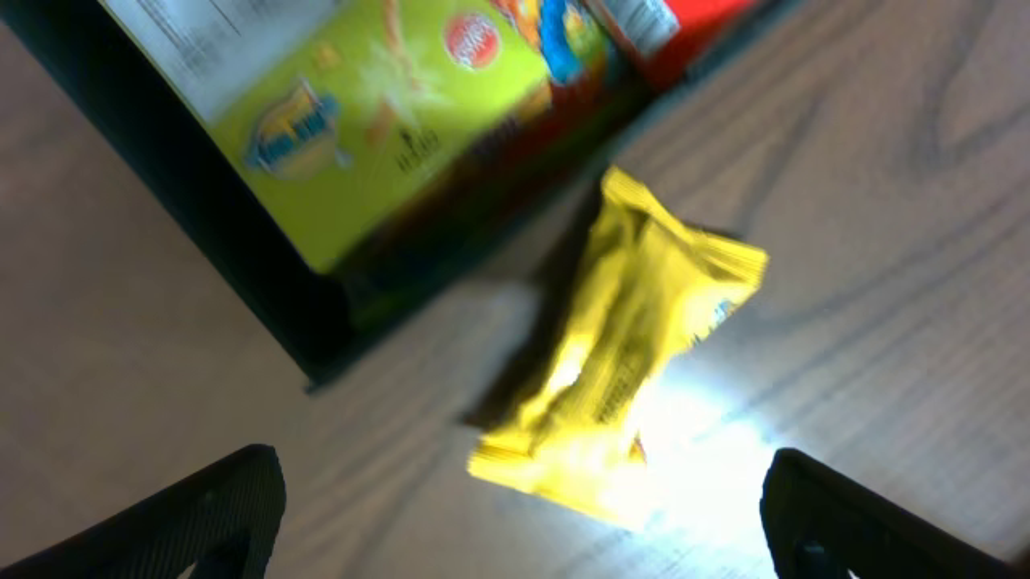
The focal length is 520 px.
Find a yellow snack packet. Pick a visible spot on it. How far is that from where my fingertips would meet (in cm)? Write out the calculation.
Where the fingertips would meet: pixel (515, 475), depth ≈ 9.5 cm
Yellow snack packet: pixel (628, 354), depth ≈ 16.8 cm
Forward = object depth - fingertip depth = 16.8 - 9.5 = 7.3 cm
Right of the fingertips ≈ 3.5 cm
Down from the fingertips ≈ -1.3 cm
Distance = √(forward² + right² + down²) = √(7.3² + 3.5² + (-1.3)²) = 8.2 cm
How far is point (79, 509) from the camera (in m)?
0.213
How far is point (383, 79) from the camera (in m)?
0.132
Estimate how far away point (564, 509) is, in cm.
21.4
